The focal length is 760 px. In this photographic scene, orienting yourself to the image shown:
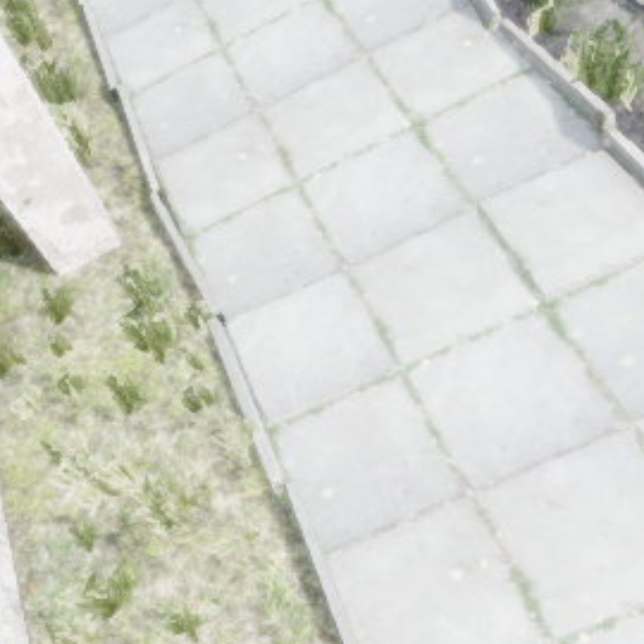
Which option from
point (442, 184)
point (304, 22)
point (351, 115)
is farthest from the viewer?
point (304, 22)

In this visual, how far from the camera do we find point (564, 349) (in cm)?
514

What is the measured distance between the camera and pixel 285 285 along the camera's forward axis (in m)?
5.91

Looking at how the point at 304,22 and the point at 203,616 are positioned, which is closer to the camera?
the point at 203,616

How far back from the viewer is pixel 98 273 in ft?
21.0

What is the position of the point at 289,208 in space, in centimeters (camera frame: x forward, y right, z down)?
(635, -29, -83)

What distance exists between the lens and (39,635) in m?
4.59

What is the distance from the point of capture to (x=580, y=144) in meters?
6.10

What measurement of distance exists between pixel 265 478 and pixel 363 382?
0.93 metres

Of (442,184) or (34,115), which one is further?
(442,184)

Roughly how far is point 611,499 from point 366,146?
341cm

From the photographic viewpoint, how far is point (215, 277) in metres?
6.09

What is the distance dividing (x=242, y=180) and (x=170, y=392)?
2025 mm

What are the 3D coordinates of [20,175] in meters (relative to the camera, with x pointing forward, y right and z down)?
(5.70, -2.23, -1.04)

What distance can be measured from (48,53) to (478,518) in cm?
660

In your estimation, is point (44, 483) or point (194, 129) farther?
point (194, 129)

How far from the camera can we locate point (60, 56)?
8257mm

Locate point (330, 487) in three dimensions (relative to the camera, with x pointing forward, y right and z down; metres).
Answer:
(4.86, 0.04, 1.08)

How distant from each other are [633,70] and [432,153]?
1401 millimetres

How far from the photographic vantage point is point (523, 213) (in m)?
5.78

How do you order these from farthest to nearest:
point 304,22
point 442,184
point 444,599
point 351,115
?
1. point 304,22
2. point 351,115
3. point 442,184
4. point 444,599

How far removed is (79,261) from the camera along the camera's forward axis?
6.45m

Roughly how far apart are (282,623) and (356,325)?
85.2 inches
